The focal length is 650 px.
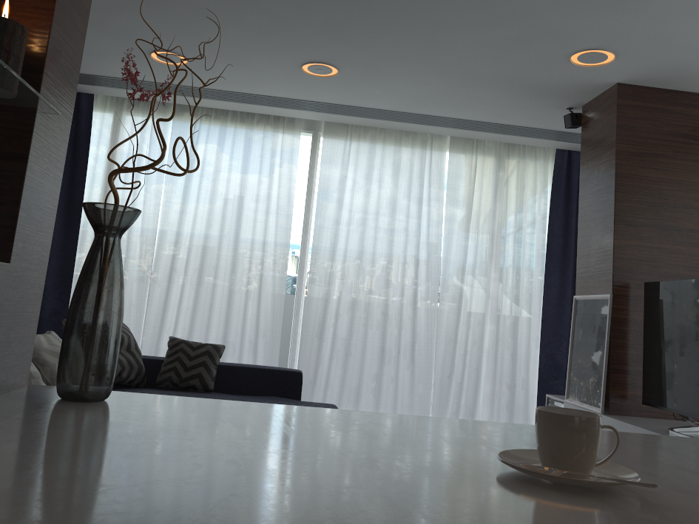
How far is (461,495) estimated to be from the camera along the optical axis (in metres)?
0.76

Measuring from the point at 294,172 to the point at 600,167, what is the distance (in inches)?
98.9

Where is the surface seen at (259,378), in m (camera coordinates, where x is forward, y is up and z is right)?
(4.79, -0.84, -0.65)

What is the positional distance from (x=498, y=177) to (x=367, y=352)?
1892 millimetres

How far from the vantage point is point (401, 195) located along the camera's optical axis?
5.65 metres

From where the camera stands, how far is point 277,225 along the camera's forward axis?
5509 millimetres

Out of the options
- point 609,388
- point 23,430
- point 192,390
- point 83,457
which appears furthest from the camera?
point 192,390

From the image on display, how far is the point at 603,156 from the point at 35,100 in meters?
3.84

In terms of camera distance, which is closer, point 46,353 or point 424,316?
point 46,353

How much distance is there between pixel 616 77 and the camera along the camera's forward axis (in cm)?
400

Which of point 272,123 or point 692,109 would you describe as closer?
point 692,109

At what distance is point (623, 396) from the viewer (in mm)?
3940

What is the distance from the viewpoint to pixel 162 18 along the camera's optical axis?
147 inches

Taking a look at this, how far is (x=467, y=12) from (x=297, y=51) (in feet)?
3.92

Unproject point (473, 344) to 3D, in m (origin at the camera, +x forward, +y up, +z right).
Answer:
(5.61, -0.69, 1.05)

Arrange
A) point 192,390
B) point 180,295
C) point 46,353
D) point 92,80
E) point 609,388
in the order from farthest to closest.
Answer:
point 180,295 → point 92,80 → point 192,390 → point 609,388 → point 46,353

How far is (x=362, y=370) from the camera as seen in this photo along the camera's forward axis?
5455mm

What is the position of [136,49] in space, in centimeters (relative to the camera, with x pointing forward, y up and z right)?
(426, 142, -143)

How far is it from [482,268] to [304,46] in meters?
2.62

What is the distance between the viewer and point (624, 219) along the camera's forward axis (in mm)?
4020

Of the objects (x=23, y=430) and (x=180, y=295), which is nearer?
(x=23, y=430)

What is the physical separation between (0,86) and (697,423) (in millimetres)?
3707

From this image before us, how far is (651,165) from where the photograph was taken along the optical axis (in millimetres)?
4063
